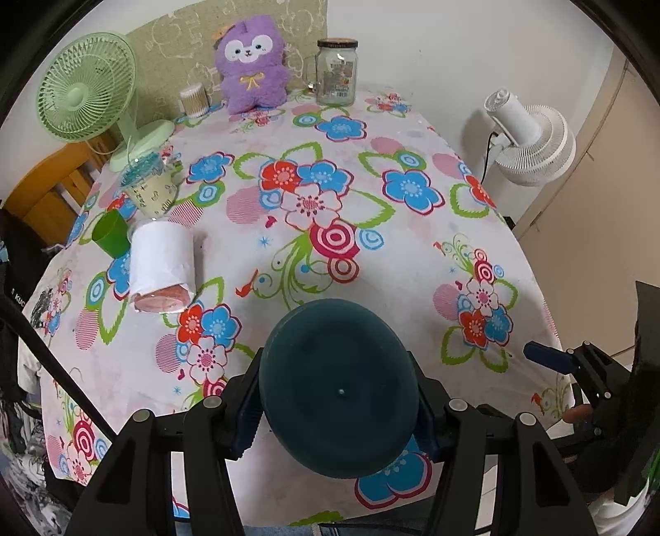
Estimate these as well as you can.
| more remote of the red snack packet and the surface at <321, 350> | Not found. |
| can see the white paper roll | True. |
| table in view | True. |
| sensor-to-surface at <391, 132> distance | 14 in. |
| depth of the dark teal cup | 3 in. |
